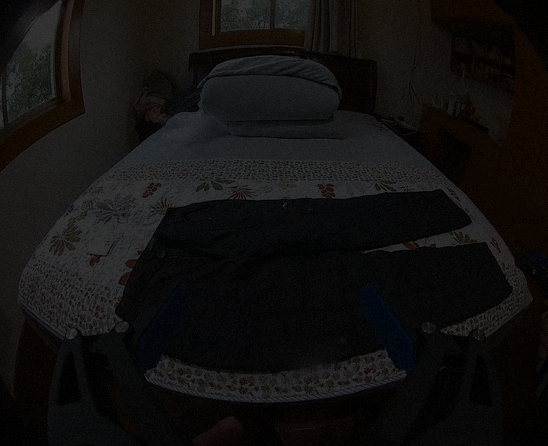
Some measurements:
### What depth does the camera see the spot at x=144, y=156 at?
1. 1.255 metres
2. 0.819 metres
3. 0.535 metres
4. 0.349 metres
2. 0.819 metres

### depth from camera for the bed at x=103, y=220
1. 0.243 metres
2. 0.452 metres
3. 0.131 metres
2. 0.452 metres

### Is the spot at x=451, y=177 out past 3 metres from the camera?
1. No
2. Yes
1. No

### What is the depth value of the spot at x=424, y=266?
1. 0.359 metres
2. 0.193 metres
1. 0.359 metres

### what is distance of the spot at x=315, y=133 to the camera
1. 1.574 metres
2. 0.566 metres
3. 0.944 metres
3. 0.944 metres

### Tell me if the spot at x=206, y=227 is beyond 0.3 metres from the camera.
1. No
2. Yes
2. Yes

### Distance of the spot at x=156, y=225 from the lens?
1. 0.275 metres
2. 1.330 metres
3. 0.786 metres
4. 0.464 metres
4. 0.464 metres

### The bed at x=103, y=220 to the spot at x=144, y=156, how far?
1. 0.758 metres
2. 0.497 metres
2. 0.497 metres

